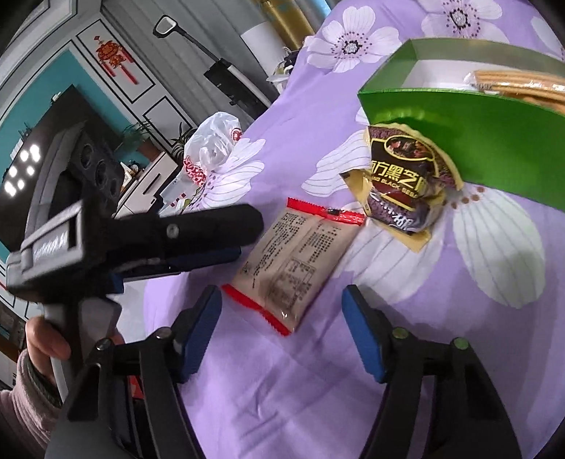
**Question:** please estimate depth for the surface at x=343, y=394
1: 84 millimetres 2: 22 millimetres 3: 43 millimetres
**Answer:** 1

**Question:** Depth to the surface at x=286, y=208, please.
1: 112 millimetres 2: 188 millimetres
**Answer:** 2

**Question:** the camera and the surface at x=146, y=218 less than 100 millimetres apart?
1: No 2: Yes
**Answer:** 2

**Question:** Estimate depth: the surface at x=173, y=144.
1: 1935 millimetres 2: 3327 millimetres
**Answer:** 1

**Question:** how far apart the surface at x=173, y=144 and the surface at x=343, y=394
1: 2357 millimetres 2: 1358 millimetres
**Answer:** 1

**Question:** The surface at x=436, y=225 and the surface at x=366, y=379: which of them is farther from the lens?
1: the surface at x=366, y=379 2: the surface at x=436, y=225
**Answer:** 2

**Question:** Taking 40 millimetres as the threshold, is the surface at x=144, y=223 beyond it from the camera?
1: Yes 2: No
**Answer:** 1

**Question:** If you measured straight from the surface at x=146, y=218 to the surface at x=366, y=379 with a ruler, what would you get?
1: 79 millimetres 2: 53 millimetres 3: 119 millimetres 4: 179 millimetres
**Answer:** 3

